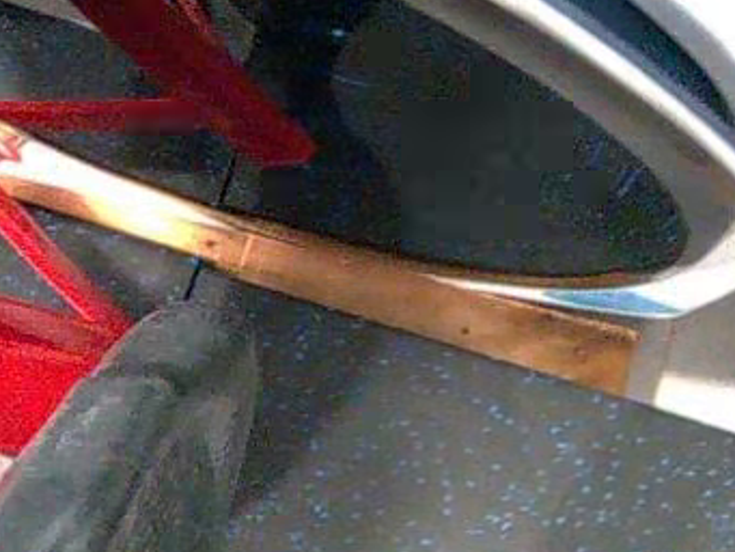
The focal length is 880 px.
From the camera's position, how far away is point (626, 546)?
0.616 m

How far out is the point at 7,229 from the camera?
629 mm

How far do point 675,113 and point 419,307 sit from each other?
20.16 inches

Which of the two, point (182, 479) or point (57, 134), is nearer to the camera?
point (182, 479)

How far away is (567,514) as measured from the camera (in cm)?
62.5

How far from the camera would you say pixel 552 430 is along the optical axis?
637 mm

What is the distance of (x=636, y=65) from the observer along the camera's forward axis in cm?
20.2

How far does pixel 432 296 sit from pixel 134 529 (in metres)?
0.661

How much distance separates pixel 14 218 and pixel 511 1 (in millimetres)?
537

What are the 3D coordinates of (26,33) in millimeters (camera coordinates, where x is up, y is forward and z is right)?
(168, 607, -235)

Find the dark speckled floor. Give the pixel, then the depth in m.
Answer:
(531, 488), 0.632 m

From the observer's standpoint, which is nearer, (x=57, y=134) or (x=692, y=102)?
(x=692, y=102)

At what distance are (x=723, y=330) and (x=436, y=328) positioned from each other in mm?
272

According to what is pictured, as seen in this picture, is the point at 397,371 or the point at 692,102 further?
the point at 397,371

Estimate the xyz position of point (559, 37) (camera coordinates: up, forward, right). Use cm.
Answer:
(5.5, 19.7, 4.4)

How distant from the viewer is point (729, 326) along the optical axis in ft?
2.537

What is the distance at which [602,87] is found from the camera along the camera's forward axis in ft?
0.699

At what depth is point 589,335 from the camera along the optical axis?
70.5cm
